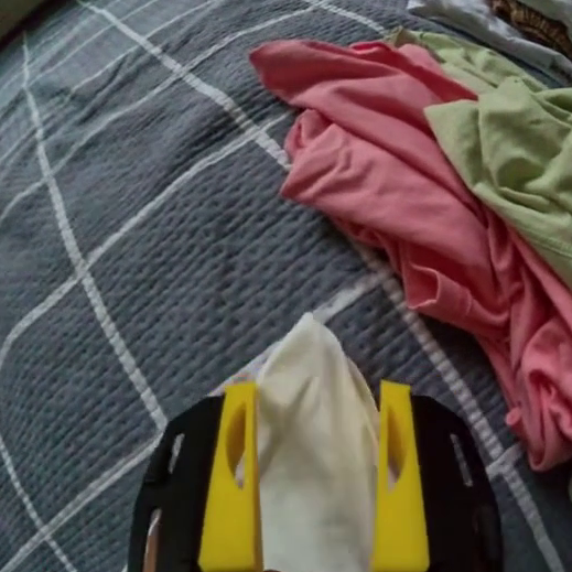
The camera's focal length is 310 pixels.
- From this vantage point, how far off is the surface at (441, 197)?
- about 0.174 meters
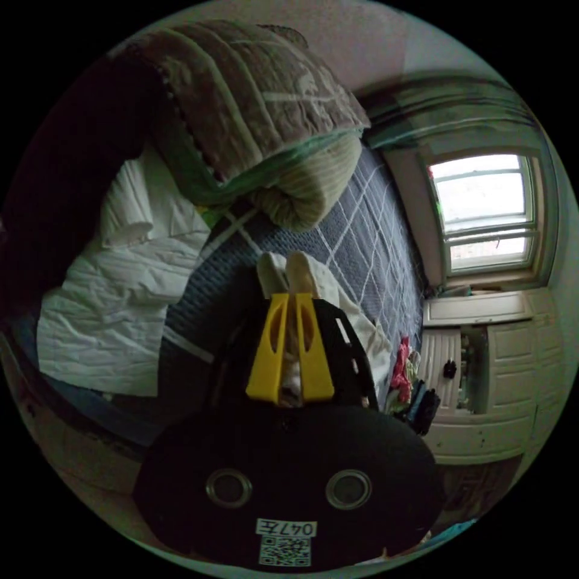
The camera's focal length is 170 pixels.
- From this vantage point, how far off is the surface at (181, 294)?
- about 0.150 meters
